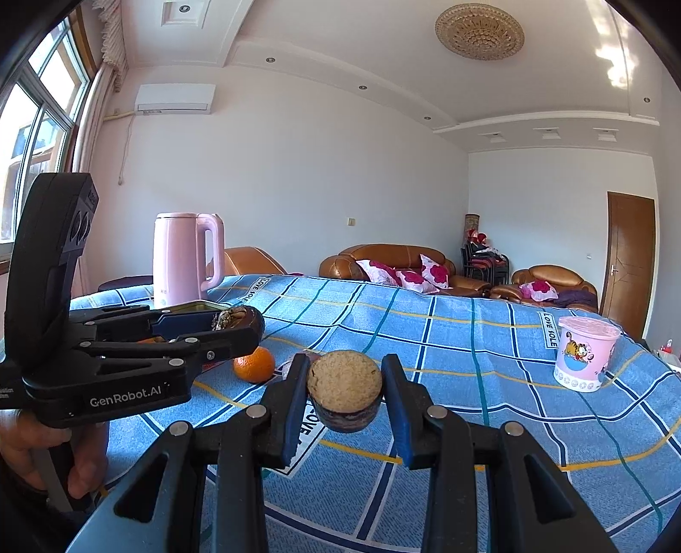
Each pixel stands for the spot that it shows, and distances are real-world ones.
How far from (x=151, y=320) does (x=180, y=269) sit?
40.8 cm

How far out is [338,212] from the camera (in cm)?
293.5

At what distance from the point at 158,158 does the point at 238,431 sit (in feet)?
8.788

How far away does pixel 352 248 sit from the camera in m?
3.016

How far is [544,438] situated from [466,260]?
161.47 inches

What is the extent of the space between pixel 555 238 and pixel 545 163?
1.244 metres

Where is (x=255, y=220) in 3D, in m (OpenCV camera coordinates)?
(-0.834, -0.554, 2.448)

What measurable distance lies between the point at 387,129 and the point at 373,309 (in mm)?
3423

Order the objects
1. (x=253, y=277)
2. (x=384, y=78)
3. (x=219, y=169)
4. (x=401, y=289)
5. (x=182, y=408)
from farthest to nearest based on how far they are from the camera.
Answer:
(x=384, y=78) → (x=219, y=169) → (x=253, y=277) → (x=401, y=289) → (x=182, y=408)

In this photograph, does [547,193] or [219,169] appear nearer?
[219,169]

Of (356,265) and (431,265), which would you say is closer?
(356,265)

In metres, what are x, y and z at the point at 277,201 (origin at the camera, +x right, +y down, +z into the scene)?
(-0.637, -0.760, 2.540)

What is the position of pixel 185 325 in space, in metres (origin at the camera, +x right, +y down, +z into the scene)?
(-0.111, 0.034, 0.161)

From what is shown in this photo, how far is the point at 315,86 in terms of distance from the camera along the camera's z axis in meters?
2.519

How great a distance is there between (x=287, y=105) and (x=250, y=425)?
3086 mm

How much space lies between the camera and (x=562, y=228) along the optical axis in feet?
9.367

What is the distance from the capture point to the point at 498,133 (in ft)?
10.074

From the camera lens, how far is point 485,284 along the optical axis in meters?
3.200

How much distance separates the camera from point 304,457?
0.527 feet

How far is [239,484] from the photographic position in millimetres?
44

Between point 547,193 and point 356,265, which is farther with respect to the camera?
point 547,193

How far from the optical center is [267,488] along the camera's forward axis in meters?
0.126

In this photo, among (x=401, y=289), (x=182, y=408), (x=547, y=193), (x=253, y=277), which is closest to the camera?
(x=182, y=408)
